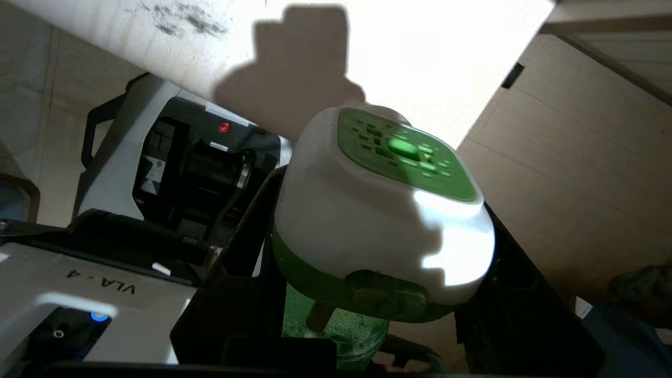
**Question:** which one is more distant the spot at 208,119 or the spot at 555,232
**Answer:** The spot at 555,232.

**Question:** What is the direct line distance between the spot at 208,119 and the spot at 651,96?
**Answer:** Roughly 132.6 cm.

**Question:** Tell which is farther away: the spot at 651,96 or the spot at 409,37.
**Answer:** The spot at 651,96.

